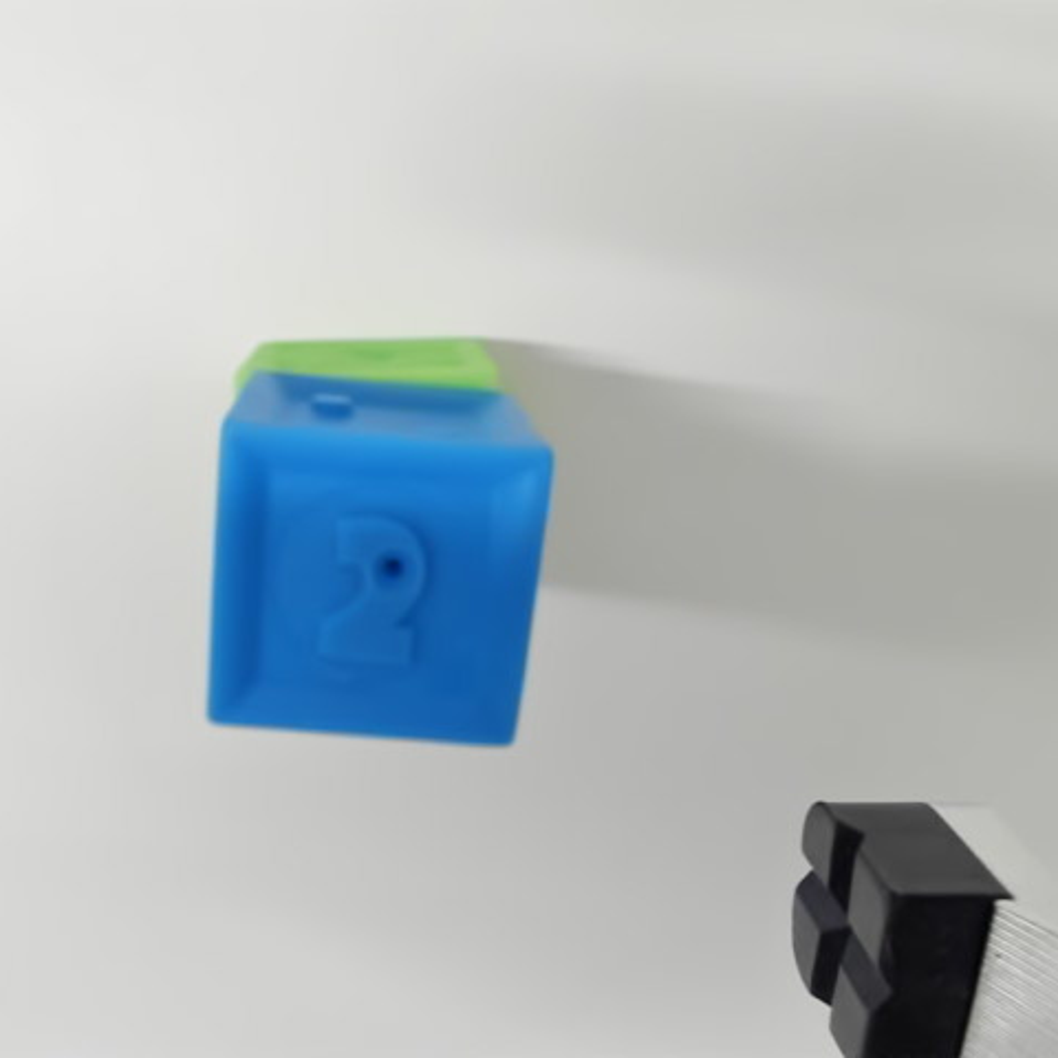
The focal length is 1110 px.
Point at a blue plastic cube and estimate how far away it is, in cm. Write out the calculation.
Pixel: (380, 505)
Edge pixels: (216, 545), (539, 572)
Span in the image = sqrt((539 - 216)^2 + (572 - 545)^2) = 324 px
Physical span: about 5.2 cm
Depth = focal length * physical span / span in the image = 1110 * 5.2 / 324 = 17.8 cm
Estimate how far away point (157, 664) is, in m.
0.29
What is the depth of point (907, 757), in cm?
30.0
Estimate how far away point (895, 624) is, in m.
0.29
